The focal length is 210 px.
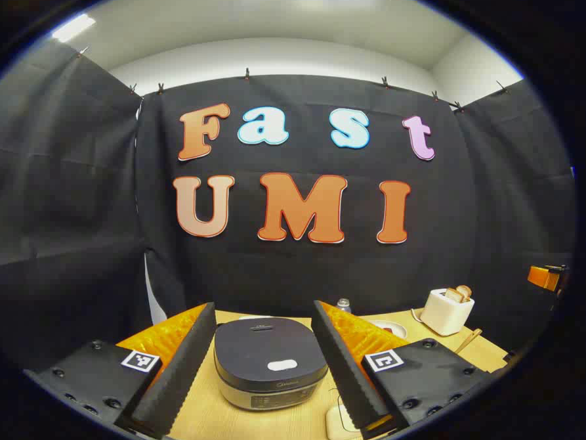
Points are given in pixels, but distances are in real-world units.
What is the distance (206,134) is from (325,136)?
0.560 m

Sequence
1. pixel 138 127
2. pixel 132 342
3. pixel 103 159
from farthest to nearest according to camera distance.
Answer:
pixel 138 127 → pixel 103 159 → pixel 132 342

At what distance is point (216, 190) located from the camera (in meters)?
0.866

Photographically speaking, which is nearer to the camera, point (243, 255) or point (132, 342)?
point (132, 342)

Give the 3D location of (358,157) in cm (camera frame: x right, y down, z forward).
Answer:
(29.8, -30.5, 86.0)

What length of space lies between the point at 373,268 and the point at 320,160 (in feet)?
1.902

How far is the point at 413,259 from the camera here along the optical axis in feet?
2.850

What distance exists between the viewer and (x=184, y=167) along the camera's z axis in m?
0.872

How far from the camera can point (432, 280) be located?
86.6 centimetres

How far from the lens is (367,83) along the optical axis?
2.813ft

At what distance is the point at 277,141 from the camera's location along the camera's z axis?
33.97 inches

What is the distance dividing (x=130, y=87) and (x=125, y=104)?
17.6 centimetres

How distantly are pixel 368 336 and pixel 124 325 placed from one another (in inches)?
43.07

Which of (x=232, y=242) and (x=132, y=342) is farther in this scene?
(x=232, y=242)

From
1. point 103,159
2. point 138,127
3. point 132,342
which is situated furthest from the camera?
point 138,127

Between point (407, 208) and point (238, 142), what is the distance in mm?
843

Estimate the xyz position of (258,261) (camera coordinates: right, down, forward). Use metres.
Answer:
(-0.144, 0.202, 0.881)

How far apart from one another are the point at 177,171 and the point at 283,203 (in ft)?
1.790

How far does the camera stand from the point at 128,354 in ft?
0.171

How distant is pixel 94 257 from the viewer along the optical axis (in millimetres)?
535

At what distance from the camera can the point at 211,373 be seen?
0.404 metres

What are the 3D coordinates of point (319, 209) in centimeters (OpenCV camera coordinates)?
(10.9, -5.0, 85.8)
